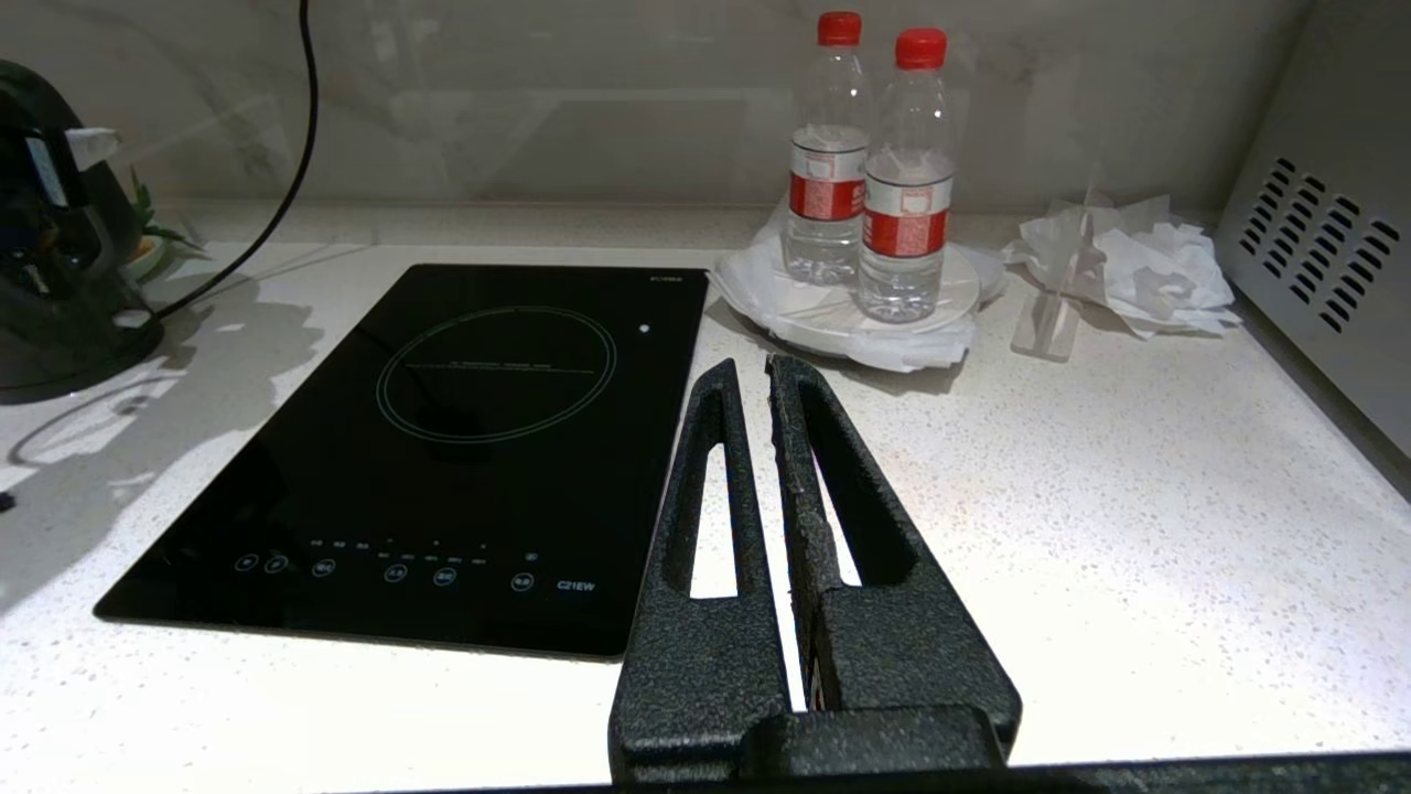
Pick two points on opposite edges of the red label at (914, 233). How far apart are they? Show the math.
True size: about 5.7 cm
Endpoints: (863, 233), (945, 233)
Size in the image = 945 - 863 = 82 px
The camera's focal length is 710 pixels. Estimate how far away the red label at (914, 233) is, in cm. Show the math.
Depth = focal length * true size / size in the image = 710 * 5.7 / 82 = 49.4 cm
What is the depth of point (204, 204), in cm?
75.9
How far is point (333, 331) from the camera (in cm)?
61.5
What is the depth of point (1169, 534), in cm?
41.1
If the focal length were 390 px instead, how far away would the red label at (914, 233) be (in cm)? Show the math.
Depth = focal length * true size / size in the image = 390 * 5.7 / 82 = 27.1 cm
